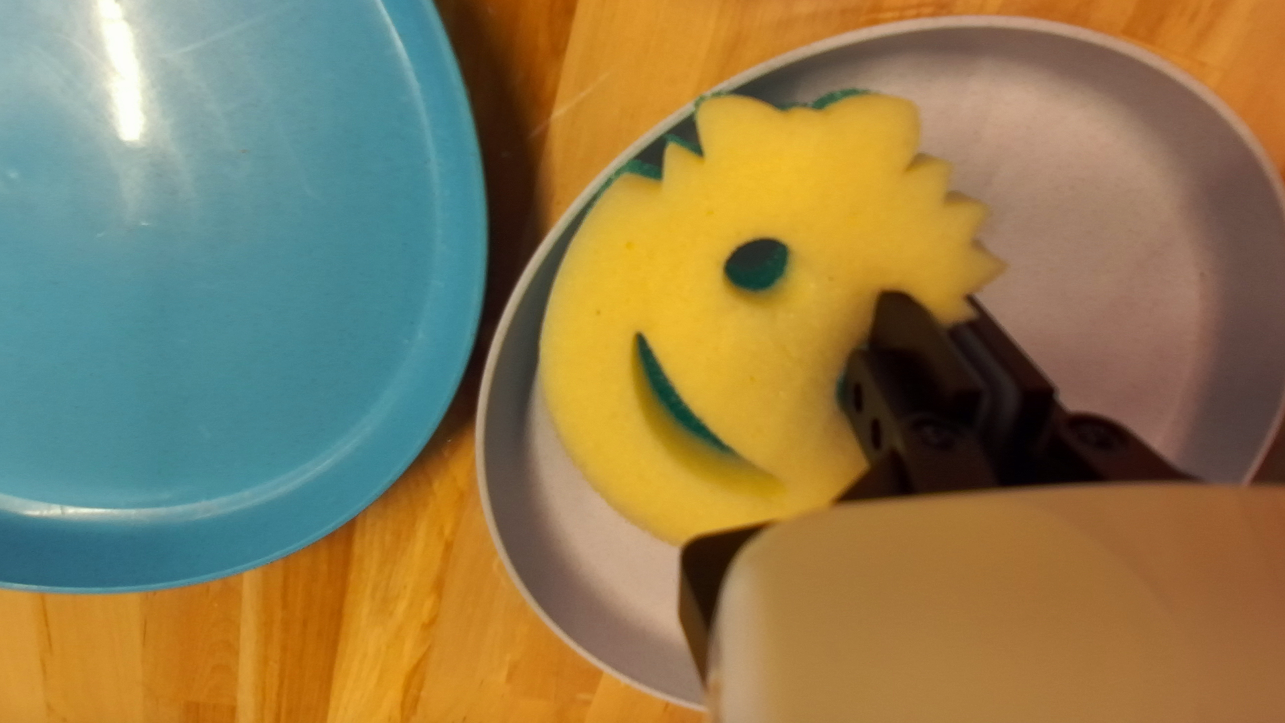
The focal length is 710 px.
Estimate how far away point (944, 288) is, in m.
0.144
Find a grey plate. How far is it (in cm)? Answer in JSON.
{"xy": [1118, 169], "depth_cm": 20.3}
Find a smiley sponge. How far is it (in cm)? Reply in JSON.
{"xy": [658, 387], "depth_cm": 15.9}
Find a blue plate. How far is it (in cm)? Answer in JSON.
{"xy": [243, 219], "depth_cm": 19.3}
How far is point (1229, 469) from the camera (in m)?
0.237
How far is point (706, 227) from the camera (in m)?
0.139
